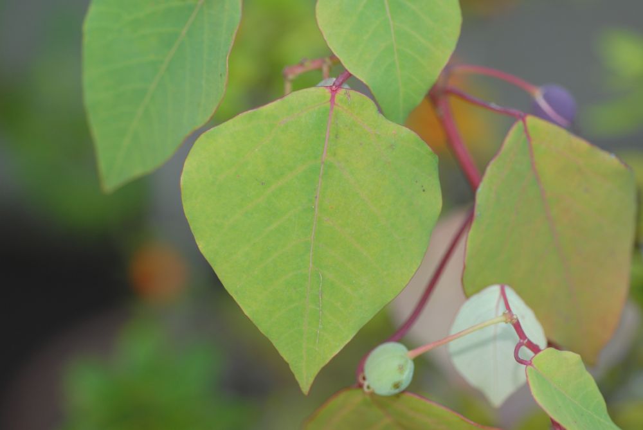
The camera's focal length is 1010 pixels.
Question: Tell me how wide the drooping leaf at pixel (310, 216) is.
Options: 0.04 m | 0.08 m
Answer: 0.04 m

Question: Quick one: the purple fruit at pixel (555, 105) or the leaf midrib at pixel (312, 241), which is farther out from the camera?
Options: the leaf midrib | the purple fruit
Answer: the purple fruit

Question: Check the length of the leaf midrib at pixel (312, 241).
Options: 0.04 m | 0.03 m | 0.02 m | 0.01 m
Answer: 0.04 m

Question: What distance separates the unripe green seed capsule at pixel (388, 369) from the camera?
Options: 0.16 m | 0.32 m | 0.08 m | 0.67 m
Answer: 0.16 m

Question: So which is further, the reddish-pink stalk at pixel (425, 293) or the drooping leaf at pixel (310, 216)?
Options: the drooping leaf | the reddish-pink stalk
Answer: the reddish-pink stalk

